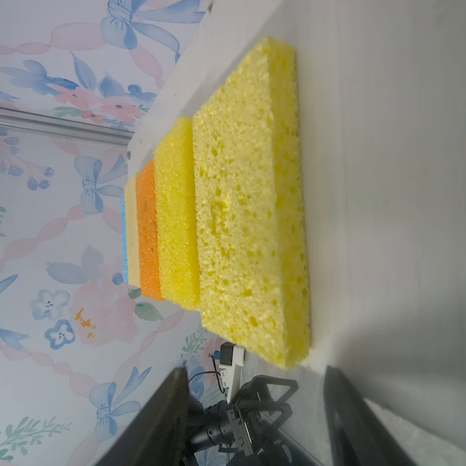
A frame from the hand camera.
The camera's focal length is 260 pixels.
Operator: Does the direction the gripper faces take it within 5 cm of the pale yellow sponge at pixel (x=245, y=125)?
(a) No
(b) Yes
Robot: (a) No
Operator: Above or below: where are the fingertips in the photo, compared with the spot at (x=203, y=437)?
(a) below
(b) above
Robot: (b) above
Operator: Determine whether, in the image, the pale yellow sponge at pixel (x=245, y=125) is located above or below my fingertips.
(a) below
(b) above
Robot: (b) above
